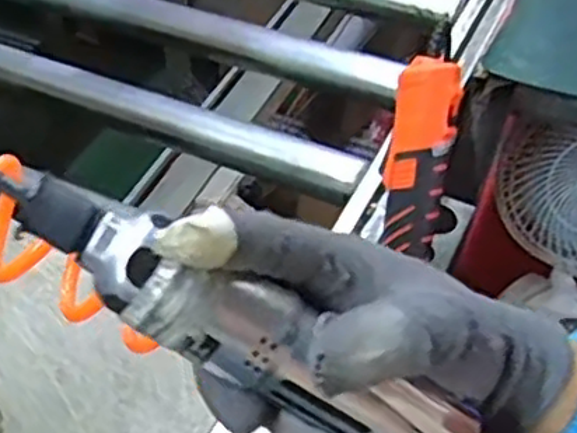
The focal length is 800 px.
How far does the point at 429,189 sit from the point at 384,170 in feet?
0.141

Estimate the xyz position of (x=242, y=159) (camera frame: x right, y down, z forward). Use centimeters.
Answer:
(-4.6, -5.6, 79.8)

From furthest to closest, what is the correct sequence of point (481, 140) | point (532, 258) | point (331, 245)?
1. point (532, 258)
2. point (481, 140)
3. point (331, 245)

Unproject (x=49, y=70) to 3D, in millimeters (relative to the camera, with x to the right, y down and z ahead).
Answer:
(-257, -157, 846)

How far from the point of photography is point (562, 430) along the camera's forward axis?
33.8 centimetres

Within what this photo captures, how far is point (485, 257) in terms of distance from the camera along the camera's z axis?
3.547 ft

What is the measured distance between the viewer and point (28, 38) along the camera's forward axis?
181.6 centimetres

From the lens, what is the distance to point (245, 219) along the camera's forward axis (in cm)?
27.1

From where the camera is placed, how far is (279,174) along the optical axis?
2.603 feet

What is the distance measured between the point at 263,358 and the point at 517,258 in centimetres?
83.5

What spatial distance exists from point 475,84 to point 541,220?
0.215 meters

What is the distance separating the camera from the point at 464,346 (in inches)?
10.84

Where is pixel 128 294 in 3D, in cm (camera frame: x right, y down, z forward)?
(-5.4, 2.7, 26.6)

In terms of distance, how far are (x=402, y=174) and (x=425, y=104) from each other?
0.056 metres

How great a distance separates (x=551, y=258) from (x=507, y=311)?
2.256 ft

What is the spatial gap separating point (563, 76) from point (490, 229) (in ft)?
0.972

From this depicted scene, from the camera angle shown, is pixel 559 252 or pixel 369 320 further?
pixel 559 252

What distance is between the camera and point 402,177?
0.652 metres

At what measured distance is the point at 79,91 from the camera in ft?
2.716

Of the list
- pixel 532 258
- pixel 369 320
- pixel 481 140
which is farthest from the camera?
pixel 532 258

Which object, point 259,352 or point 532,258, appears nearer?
point 259,352

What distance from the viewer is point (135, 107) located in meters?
0.822
